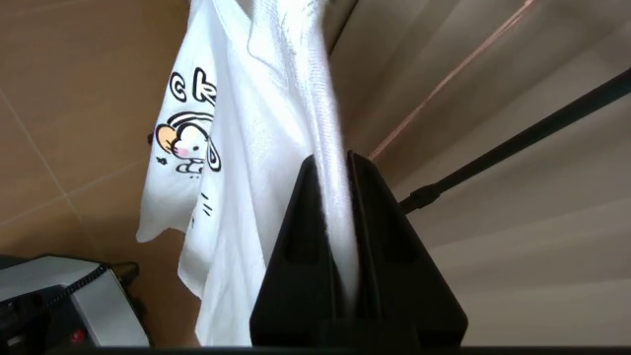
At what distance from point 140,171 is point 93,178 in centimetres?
15.6

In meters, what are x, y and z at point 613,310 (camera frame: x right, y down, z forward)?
(0.638, 0.279, 0.659)

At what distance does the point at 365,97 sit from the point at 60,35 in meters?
1.324

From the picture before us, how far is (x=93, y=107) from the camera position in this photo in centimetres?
123.2

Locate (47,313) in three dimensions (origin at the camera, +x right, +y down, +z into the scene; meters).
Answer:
(-0.648, 0.328, 0.756)

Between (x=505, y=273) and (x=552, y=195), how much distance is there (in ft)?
0.991

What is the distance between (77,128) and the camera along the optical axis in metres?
1.178

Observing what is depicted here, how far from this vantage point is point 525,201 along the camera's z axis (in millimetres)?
682

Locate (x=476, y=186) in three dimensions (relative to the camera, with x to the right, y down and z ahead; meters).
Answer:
(0.424, 0.021, 0.814)

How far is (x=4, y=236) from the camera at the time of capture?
969 mm

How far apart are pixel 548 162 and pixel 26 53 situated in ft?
5.809

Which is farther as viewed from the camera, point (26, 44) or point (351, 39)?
point (26, 44)

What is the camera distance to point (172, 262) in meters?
1.115

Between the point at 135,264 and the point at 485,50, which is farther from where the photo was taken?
the point at 135,264

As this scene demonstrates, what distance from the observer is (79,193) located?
1.094m

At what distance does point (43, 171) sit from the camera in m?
1.079

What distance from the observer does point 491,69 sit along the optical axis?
61.3 centimetres

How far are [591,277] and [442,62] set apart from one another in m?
0.555

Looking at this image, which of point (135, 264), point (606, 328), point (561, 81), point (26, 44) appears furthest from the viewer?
point (26, 44)

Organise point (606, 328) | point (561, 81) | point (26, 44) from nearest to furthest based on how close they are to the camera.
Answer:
point (561, 81), point (606, 328), point (26, 44)

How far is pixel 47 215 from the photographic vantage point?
3.391ft

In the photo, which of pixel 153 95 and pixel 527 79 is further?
pixel 153 95

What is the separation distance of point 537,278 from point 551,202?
237 millimetres
